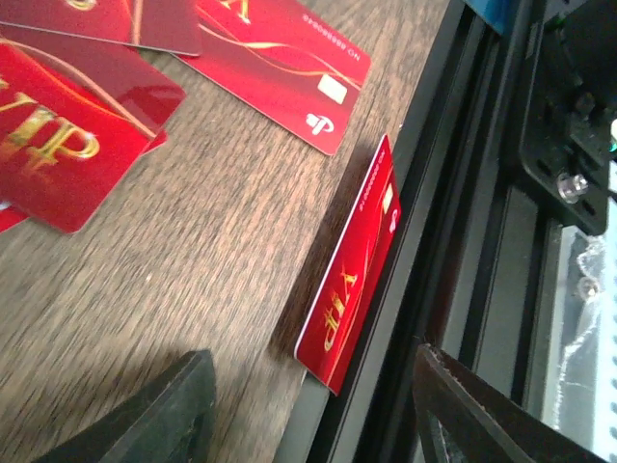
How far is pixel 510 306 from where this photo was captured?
15.7 centimetres

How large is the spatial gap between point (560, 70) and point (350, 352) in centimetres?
18.8

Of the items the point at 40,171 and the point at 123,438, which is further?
the point at 40,171

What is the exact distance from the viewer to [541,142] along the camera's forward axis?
18.1cm

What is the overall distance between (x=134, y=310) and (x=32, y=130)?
5.0 cm

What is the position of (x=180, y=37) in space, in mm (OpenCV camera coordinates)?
(-41, -62, 117)

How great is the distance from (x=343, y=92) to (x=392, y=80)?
3.0 centimetres

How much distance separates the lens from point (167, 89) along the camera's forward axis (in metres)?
0.111

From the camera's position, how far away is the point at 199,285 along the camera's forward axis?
10.3 cm

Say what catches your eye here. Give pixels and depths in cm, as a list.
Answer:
- red credit card (351,275): 12.9 cm

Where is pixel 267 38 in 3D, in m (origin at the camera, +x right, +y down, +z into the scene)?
(-0.016, -0.070, 0.134)

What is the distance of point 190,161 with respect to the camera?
4.36 inches

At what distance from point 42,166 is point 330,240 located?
8.2 centimetres

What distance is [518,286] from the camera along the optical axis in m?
0.162

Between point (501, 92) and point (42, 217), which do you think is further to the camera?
point (501, 92)

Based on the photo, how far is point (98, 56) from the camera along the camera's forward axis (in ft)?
0.339

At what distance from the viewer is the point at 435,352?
0.086 metres
